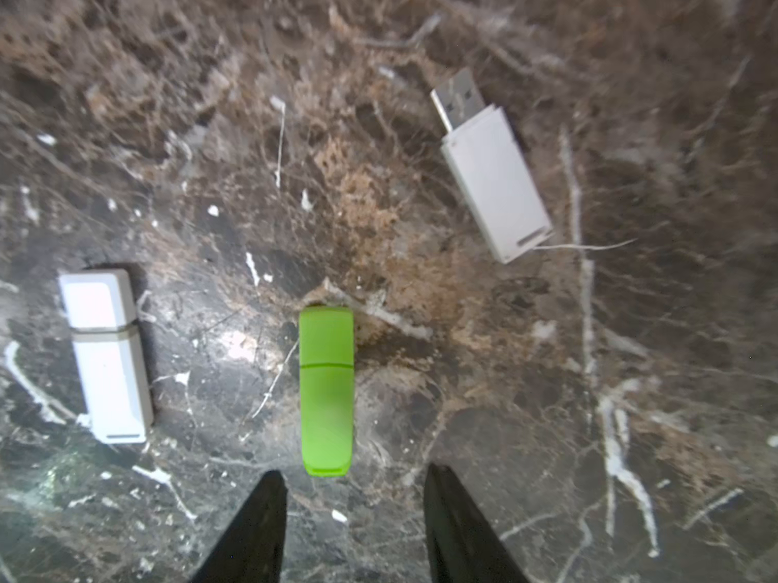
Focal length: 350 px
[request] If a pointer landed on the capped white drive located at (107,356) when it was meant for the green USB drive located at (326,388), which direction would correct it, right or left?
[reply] Right.
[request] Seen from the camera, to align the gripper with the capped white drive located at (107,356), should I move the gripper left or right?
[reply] Left.
